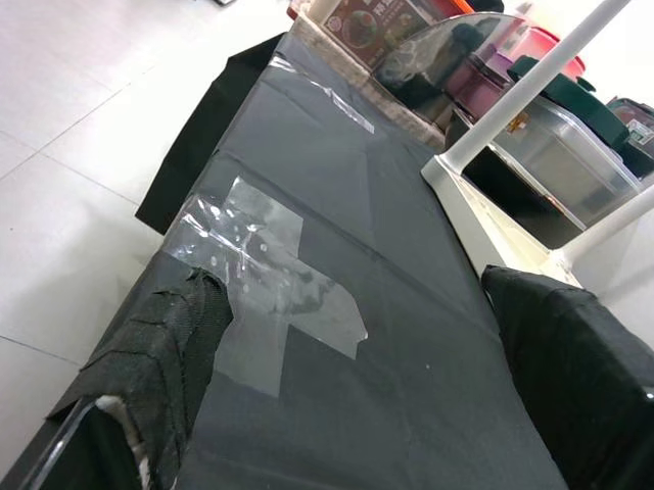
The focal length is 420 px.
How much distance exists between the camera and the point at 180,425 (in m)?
0.075

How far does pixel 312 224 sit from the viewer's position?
30.1 cm

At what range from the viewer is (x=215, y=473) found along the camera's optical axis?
0.132 m

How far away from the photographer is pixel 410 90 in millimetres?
1166

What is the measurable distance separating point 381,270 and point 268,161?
12.2 cm

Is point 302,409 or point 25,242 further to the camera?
point 25,242

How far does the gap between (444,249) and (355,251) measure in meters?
0.192

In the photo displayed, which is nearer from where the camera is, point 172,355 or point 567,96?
point 172,355

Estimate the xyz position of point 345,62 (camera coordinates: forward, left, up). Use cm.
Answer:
(110.6, -3.9, 49.2)

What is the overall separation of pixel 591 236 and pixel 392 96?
627mm

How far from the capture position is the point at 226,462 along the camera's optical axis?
13.6cm

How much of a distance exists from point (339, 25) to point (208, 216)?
1.034m

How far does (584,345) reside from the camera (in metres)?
0.070

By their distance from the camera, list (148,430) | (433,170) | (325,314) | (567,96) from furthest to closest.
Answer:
(567,96)
(433,170)
(325,314)
(148,430)

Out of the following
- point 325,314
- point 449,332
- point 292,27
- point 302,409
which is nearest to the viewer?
point 302,409

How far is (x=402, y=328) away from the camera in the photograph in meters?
0.285

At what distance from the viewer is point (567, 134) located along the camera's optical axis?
0.861m

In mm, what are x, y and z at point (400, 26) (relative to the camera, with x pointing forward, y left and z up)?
(1083, -180, 580)

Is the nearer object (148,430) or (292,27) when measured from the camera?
(148,430)

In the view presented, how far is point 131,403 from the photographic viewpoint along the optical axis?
60 millimetres

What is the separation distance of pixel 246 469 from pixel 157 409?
8.7 centimetres

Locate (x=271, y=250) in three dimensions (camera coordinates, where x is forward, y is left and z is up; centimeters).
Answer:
(24.2, 3.5, -0.2)

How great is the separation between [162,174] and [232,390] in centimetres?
85.4
